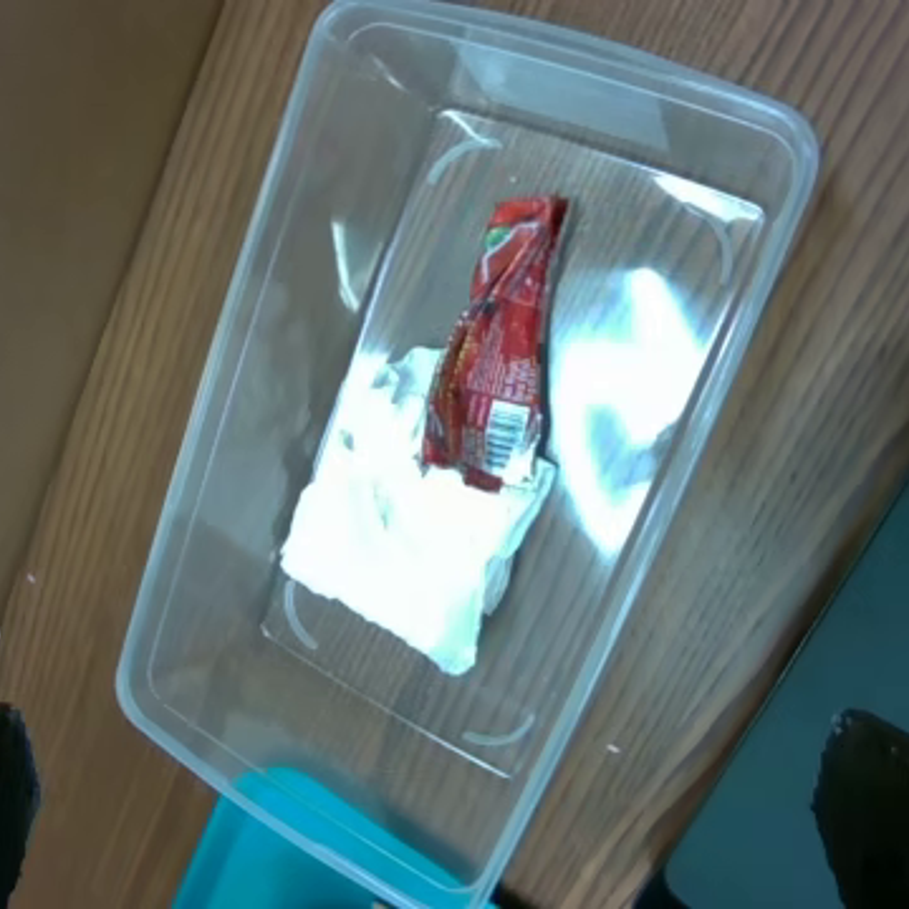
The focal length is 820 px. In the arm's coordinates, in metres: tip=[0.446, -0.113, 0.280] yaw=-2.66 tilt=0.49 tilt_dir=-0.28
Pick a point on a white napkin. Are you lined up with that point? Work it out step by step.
White napkin: at (405, 539)
Where the gripper would land: (662, 475)
Error right in the image: about -0.120 m
Error up in the image: about -0.037 m
Image right, in the arm's axes = (cos(yaw), sin(yaw)) = (cos(-2.66), sin(-2.66)) = (-0.886, -0.463)
Image up, in the arm's axes = (-sin(yaw), cos(yaw)) = (0.463, -0.886)
Move = error right * image right + error up * image up = -0.120 * (-0.886, -0.463) + (-0.037) * (0.463, -0.886) = (0.089, 0.088) m
New position = tip + move = (0.446, -0.113) + (0.089, 0.088) = (0.535, -0.025) m
Length of the move = sqrt(0.089^2 + 0.088^2) = 0.125 m
Lined up (within 0.02 m)? 0.125 >= 0.02, so no
